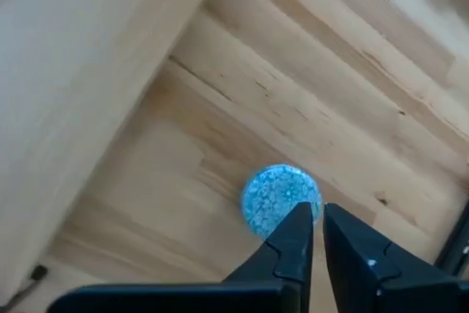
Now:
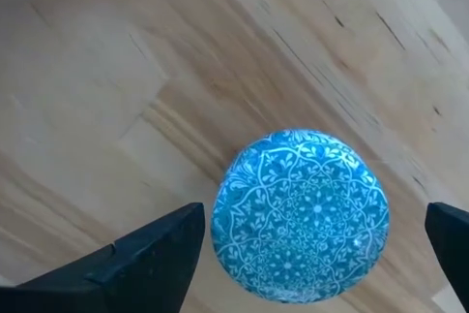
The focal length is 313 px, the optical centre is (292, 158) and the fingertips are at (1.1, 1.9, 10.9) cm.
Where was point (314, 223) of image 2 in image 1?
[288, 199]
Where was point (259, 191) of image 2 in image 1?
[263, 190]
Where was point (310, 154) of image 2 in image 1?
[280, 170]
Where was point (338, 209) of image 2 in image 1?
[297, 191]
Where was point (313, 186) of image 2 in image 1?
[284, 183]
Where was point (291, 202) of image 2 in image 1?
[277, 192]
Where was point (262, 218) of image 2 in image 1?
[267, 202]
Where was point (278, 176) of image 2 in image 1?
[269, 182]
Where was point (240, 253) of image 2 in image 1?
[260, 221]
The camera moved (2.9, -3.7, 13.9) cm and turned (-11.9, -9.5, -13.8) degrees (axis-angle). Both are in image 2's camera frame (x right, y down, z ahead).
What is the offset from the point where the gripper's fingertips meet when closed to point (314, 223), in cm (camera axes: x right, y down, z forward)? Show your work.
In image 1: (288, 199)
Lens distortion: small
Without the rotation = (288, 199) rotated by (11.9, 9.5, 13.8) degrees = (338, 138)
Parallax in y = 138 - 223 = -85 px
Pixels from centre = 138 - 158 = -20 px
Depth = (focal length * move down - pixels from centre * move ahead) / parallax = (313 * (-3.7) - (-20) * 13.9) / (-85) = (-1158.1 - (-278)) / (-85) = -880.1 / (-85) = 10.4 cm
Right of the camera = (x - centre x) * depth / focal length = (314 - 292) * 10.4 / 313 = 0.7 cm
Down from the camera = (y - centre y) * depth / focal length = (223 - 158) * 10.4 / 313 = 2.2 cm
Offset = (right, down, depth) - fingertips = (0.7, 2.2, 10.4) - (1.1, 1.9, 10.9) = (-0.4, 0.3, -0.5) cm
Would closing now pinch that exact spot? yes
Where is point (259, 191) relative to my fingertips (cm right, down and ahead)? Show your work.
In image 1: (263, 190)
Lens distortion: small
Without the rotation = (263, 190) rotated by (11.9, 9.5, 13.8) degrees = (316, 124)
Parallax in y = 124 - 191 = -67 px
Pixels from centre = 124 - 158 = -34 px
Depth = (focal length * move down - pixels from centre * move ahead) / parallax = (313 * (-3.7) - (-34) * 13.9) / (-67) = (-1158.1 - (-472.6)) / (-67) = -685.5 / (-67) = 10.2 cm
Right of the camera = (x - centre x) * depth / focal length = (259 - 292) * 10.2 / 313 = -1.1 cm
Down from the camera = (y - centre y) * depth / focal length = (191 - 158) * 10.2 / 313 = 1.1 cm
Offset = (right, down, depth) - fingertips = (-1.1, 1.1, 10.2) - (1.1, 1.9, 10.9) = (-2.2, -0.8, -0.7) cm
Would closing now pinch that exact spot? maybe
